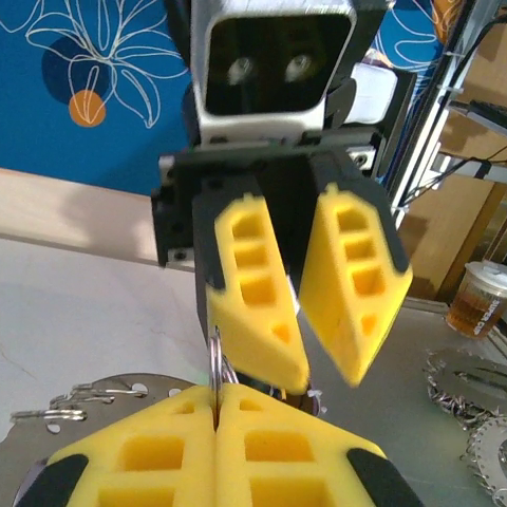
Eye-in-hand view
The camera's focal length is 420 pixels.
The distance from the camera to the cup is 0.724 m.
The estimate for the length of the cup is 0.145 m.
